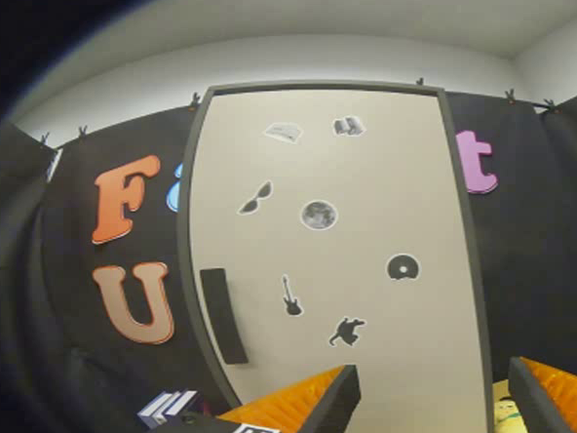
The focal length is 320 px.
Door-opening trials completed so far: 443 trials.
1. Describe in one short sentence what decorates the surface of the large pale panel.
It has scattered grey and black picture stickers, including a guitar, sunglasses and a moon.
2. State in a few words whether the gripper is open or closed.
The gripper is open.
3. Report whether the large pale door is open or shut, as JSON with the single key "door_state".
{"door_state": "shut"}
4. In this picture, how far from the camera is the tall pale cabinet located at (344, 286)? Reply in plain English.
The image puts the tall pale cabinet located at (344, 286) at a depth of 14.5 in.
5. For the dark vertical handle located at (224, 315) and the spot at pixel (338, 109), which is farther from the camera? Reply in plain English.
Between the spot at pixel (338, 109) and the dark vertical handle located at (224, 315), the one that lies farther from the camera is the spot at pixel (338, 109).
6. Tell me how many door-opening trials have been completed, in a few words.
443 trials
